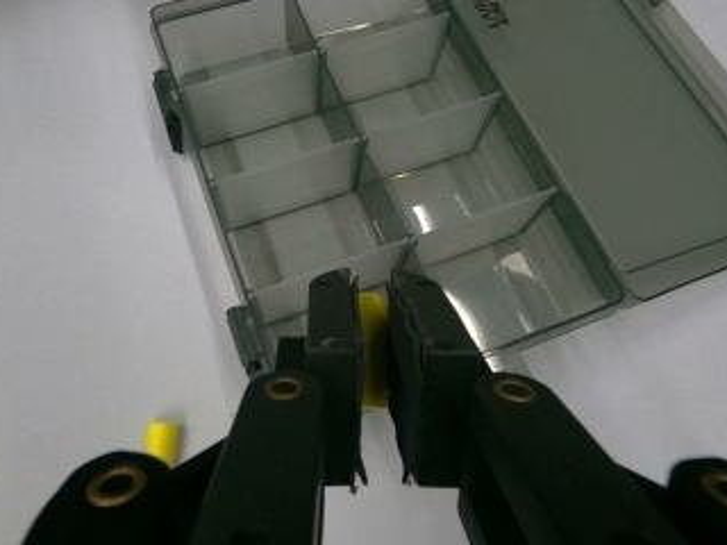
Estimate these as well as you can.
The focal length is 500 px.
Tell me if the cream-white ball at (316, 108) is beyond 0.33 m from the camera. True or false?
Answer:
I'd need a view that shows the cream-white ball, and this one doesn't.
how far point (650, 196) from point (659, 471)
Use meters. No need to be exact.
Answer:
~0.12 m
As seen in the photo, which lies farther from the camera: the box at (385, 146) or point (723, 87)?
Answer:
Point (723, 87) is further away.
